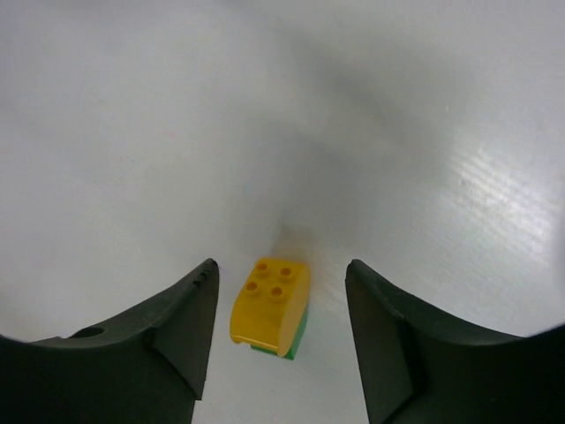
Estimate the true distance between the surface at (545,259) and the surface at (388,371). Use m.
=> The surface at (545,259) and the surface at (388,371) sit about 0.158 m from each other.
Let me know the depth of the surface at (350,119). Use m.
=> The surface at (350,119) has a depth from the camera of 0.212 m.
In terms of distance from the camera, does the surface at (206,79) exceed the surface at (545,259)? True or false?
=> true
